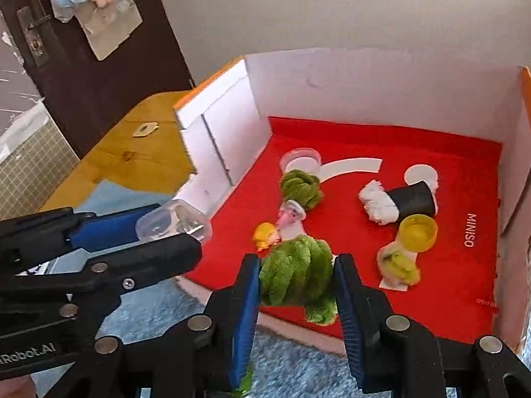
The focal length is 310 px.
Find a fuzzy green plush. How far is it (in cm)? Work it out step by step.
Location: (299, 186)
Endpoints: (280, 179), (322, 198)
Size in the image = √((322 - 280)² + (198 - 179)²) = 46 px
True size ≈ 4.1 cm
Distance = focal length × true size / size in the image = 310 × 4.1 / 46 = 27.6 cm
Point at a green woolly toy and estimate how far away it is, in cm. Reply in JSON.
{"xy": [296, 272], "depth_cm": 11.2}
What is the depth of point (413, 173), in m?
0.283
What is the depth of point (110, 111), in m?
1.218
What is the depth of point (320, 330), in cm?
19.1
